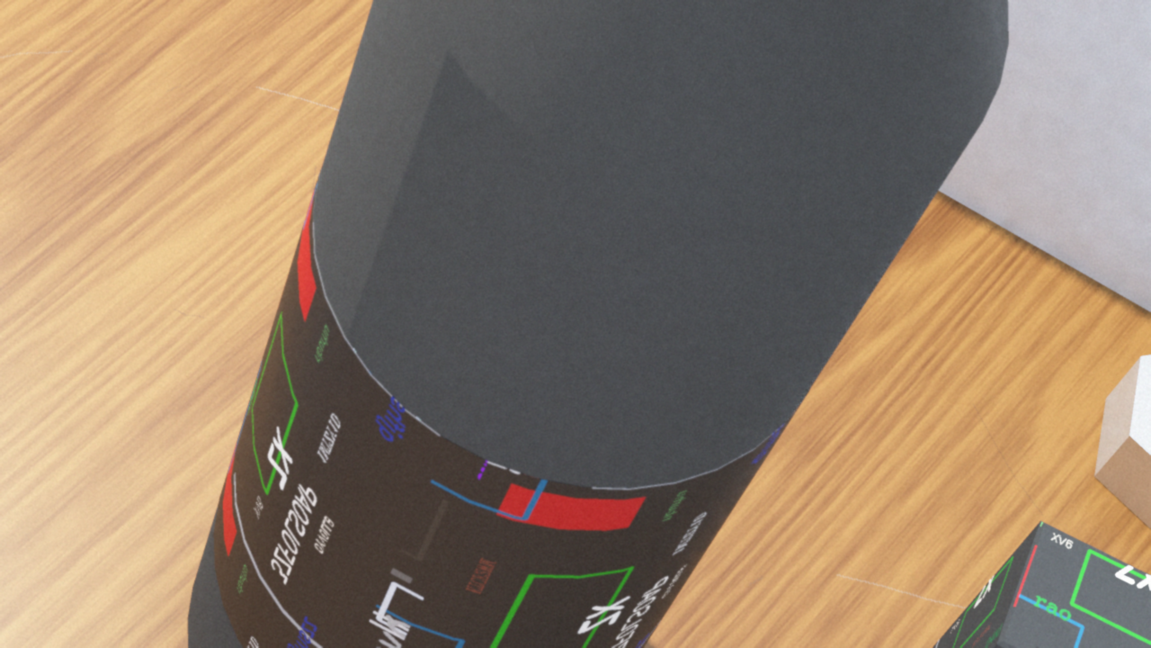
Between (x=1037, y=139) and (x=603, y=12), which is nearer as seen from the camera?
(x=603, y=12)

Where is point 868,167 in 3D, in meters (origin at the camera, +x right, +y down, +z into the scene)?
(0.039, -0.021, 0.374)

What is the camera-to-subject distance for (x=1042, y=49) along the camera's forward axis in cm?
63.3

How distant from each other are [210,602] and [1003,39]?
22.2cm

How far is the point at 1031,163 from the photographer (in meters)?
0.662

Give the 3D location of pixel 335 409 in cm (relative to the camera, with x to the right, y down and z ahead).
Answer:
(-3.9, 1.4, 45.2)

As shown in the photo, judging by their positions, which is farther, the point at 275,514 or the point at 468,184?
the point at 275,514

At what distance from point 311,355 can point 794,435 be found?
0.206m

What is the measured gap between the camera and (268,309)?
2.031ft

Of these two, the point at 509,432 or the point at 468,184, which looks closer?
the point at 468,184

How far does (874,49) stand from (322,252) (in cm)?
11.3

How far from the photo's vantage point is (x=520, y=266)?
391 millimetres

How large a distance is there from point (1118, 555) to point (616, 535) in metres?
0.224

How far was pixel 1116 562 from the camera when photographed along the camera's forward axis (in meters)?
0.542

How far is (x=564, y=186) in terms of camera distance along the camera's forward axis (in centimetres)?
37.3

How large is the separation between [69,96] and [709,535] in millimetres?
224

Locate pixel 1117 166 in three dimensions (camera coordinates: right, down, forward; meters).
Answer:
(0.126, -0.036, 0.649)

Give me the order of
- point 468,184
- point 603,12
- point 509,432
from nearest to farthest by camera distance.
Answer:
point 603,12, point 468,184, point 509,432

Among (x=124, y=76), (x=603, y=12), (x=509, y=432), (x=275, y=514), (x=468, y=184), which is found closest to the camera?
(x=603, y=12)

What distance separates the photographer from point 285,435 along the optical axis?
18.75 inches

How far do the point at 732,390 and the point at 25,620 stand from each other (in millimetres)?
209

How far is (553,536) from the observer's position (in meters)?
0.449

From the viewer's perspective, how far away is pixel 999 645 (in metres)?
0.527
